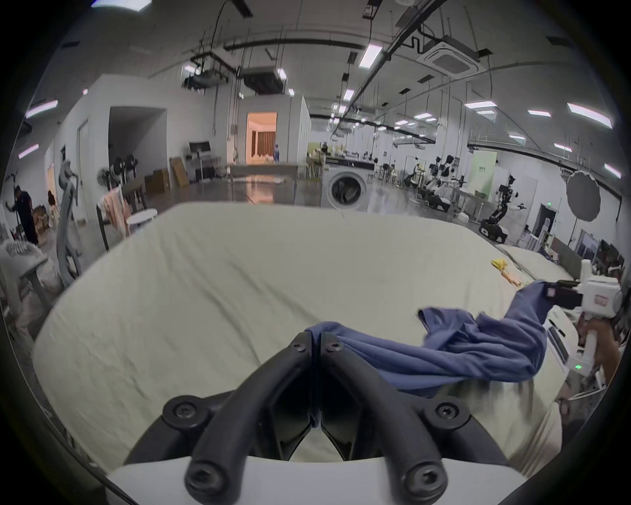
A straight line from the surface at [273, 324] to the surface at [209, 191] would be 454 cm long.
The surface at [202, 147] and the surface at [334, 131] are 513 cm apart.
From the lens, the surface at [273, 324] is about 33 cm away.
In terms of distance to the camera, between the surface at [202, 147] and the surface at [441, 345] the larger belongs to the surface at [202, 147].
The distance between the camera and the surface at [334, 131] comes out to 666 cm.
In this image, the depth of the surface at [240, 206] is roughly 91 cm.
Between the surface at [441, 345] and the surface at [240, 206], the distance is 99 cm.
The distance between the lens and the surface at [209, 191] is 381 cm.
